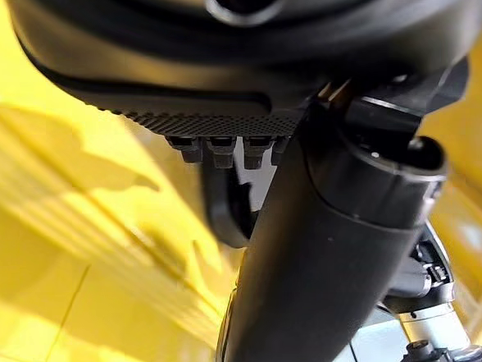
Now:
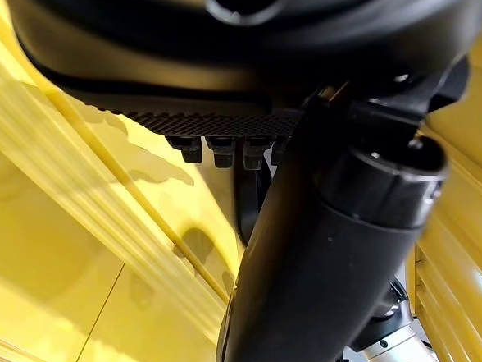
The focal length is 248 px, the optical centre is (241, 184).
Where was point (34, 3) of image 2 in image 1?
on the gripper
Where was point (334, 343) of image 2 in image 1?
on the gripper
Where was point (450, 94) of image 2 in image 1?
on the gripper
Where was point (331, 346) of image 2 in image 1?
on the gripper
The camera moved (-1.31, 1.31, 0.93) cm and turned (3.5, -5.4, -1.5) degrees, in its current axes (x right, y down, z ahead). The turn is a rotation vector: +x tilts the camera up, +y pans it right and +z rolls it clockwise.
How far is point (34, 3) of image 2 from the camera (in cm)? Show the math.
Same point in image 1: it moves with the camera, so can't triangulate
Depth ≈ 4.6 cm
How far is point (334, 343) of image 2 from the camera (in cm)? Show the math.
Same point in image 1: it moves with the camera, so can't triangulate
Depth ≈ 7.3 cm
